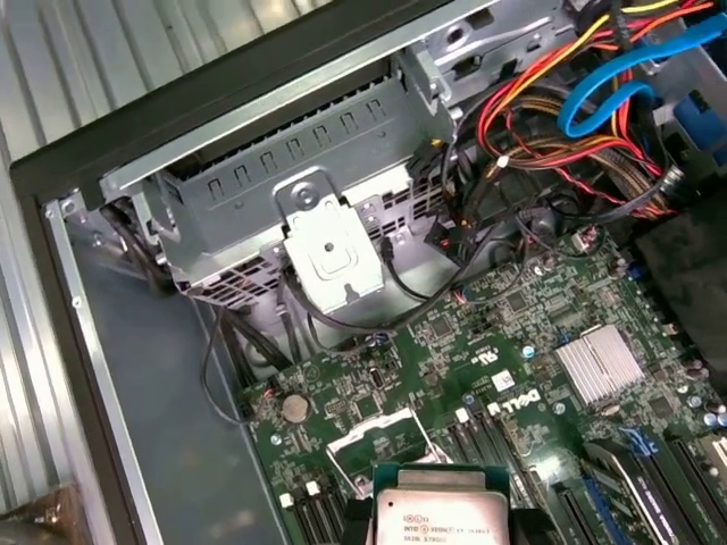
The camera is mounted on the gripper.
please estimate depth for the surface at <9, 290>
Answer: roughly 19.7 cm
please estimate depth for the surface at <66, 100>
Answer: roughly 22.9 cm
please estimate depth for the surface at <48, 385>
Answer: roughly 19.2 cm
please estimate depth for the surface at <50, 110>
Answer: roughly 22.9 cm
